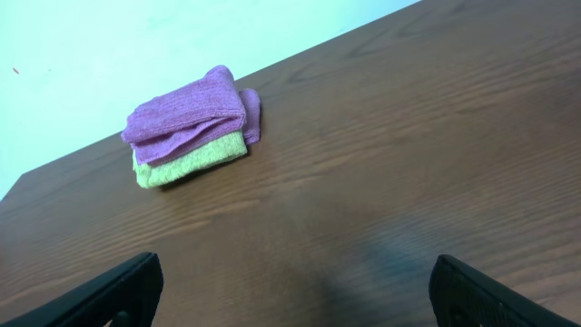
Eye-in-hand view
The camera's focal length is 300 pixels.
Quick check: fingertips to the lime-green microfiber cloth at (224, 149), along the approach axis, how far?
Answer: 10.8 inches
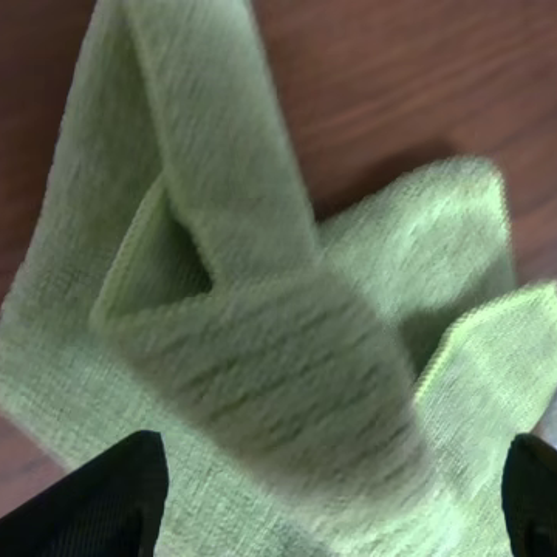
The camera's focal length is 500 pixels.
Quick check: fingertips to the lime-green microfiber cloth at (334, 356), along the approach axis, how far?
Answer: 0.9 inches
